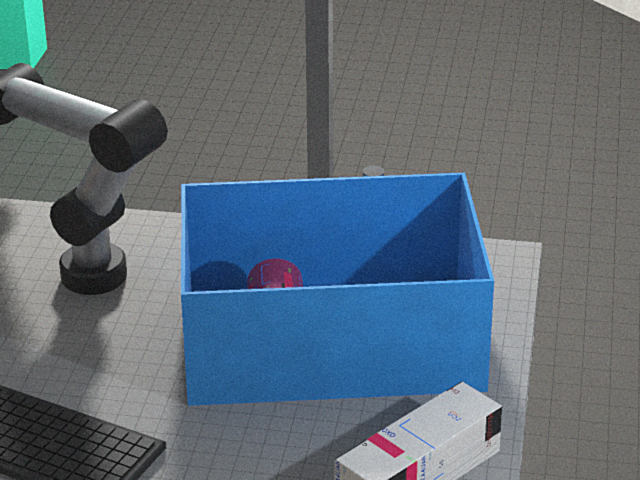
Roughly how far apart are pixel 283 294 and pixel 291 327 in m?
0.050

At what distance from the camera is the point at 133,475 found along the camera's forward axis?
1.965 meters

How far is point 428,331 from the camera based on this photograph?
2058 millimetres

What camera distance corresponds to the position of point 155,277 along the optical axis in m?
2.339

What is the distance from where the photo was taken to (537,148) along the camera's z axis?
170.98 inches

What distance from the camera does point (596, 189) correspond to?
4.166 meters

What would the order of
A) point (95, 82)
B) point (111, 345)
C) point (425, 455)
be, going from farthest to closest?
1. point (95, 82)
2. point (111, 345)
3. point (425, 455)

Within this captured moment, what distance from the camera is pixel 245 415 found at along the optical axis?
207.9 centimetres

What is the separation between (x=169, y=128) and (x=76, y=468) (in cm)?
254.3

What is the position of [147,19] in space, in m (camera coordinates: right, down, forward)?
(-0.520, -0.664, 5.022)

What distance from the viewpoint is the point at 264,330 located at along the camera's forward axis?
2041 millimetres

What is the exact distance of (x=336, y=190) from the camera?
223.8cm

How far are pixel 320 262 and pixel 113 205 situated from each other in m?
0.294

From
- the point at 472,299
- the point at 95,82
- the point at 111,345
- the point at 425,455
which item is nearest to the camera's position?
the point at 425,455

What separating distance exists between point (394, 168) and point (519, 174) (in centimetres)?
31.8

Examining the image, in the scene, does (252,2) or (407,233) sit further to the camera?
(252,2)

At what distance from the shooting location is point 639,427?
337.9 cm

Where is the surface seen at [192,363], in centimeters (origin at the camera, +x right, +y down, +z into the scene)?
(-15.8, 15.3, 206.1)

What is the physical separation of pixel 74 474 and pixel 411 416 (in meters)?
0.402

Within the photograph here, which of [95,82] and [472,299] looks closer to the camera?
[472,299]

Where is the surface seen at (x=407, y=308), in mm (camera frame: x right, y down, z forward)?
(107, 84, 2037)

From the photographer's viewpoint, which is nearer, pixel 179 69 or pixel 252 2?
pixel 179 69

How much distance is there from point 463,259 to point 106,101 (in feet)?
8.158
